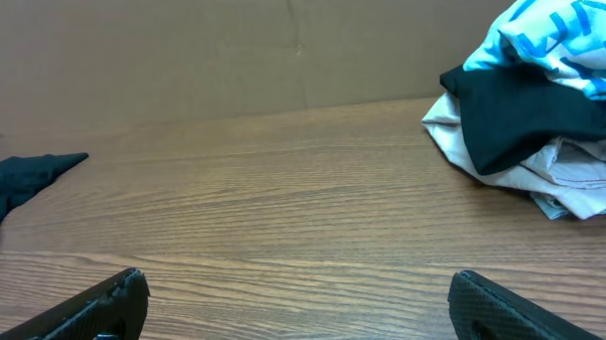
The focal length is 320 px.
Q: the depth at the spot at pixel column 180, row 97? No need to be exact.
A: Looks like 66 centimeters.
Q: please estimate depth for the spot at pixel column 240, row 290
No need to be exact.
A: I'd estimate 30 centimeters.
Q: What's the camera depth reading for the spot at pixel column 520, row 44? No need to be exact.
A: Approximately 30 centimeters.
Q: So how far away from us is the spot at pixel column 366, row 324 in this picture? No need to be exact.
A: Looks like 26 centimeters.
